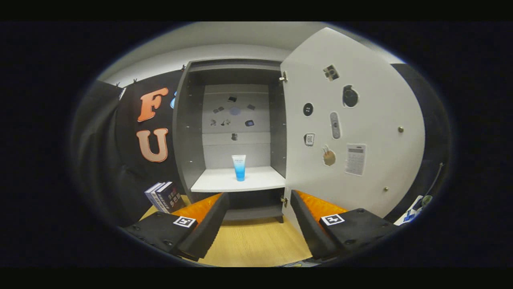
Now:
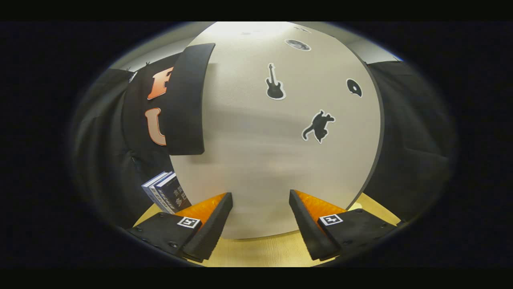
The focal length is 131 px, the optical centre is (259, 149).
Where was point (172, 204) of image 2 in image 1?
[167, 205]
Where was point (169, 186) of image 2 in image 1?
[165, 191]
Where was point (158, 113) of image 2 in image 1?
[148, 135]
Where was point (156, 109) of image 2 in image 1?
[145, 131]
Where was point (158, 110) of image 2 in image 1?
[148, 132]
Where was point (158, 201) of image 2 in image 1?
[156, 203]
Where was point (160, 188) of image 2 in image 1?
[160, 193]
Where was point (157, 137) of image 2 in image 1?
[148, 155]
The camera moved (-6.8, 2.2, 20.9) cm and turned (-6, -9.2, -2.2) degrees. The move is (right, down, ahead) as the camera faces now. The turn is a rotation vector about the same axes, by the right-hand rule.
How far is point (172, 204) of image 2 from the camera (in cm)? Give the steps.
In image 1: (167, 205)
Lens distortion: too large to triangulate
Depth by eye ≈ 32.6 cm
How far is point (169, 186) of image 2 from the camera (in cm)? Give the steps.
In image 1: (165, 191)
Lens distortion: too large to triangulate
Depth by eye ≈ 34.9 cm
